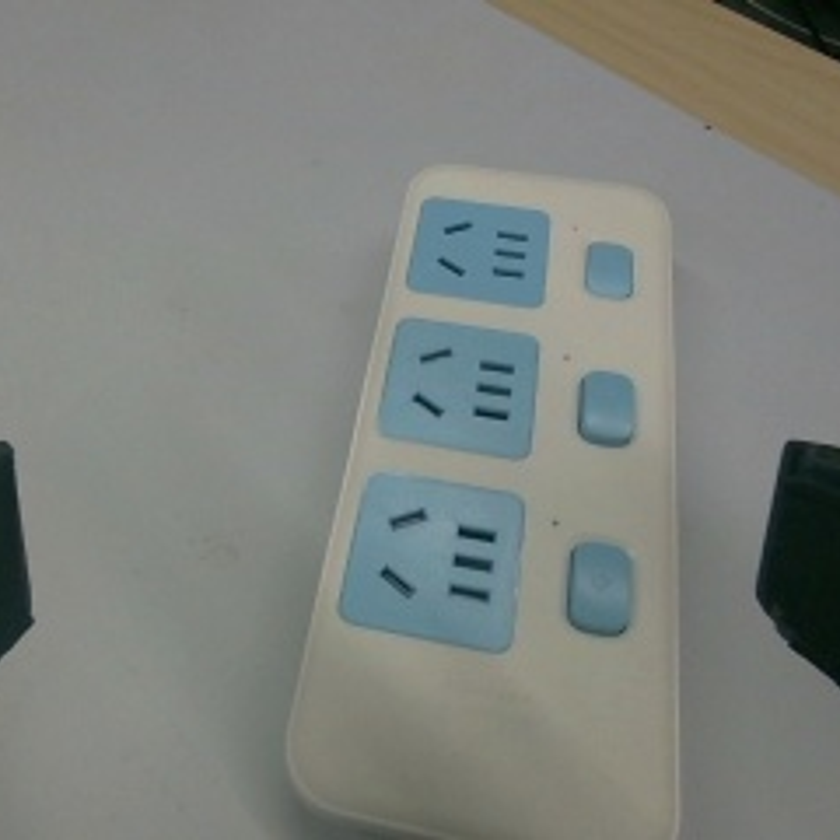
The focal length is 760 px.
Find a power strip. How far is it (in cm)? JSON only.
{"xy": [481, 719], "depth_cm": 13.8}
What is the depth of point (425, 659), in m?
0.14
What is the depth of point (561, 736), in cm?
13.6
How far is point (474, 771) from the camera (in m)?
0.13
